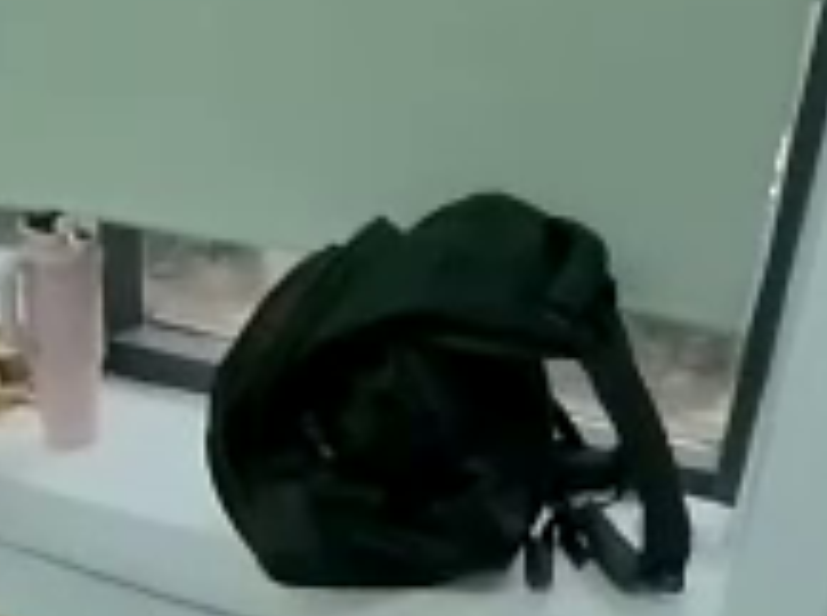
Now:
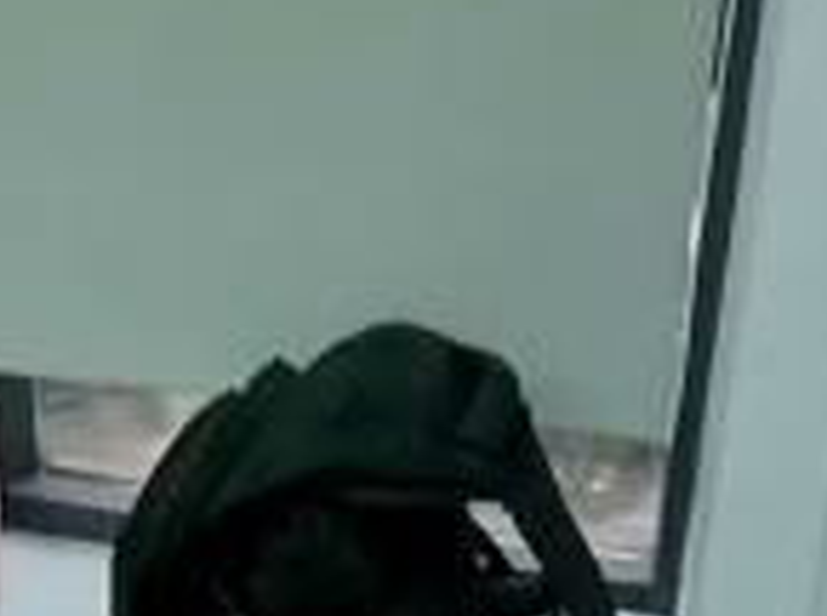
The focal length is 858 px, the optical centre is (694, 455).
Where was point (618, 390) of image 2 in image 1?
[699, 282]
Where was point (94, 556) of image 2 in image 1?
[189, 402]
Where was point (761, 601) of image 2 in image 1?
[816, 500]
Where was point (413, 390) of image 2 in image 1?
[507, 254]
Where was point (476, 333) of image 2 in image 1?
[568, 208]
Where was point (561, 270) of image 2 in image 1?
[654, 160]
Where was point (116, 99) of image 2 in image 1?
out of view
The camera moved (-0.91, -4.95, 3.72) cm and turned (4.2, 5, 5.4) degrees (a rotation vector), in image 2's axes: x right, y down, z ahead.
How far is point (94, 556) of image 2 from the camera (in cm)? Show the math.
In image 1: (189, 402)
Lens distortion: too large to triangulate
Depth by eye: about 94.3 cm
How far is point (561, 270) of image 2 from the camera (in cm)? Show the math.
In image 1: (654, 160)
Lens distortion: too large to triangulate
Depth by eye: about 82.3 cm
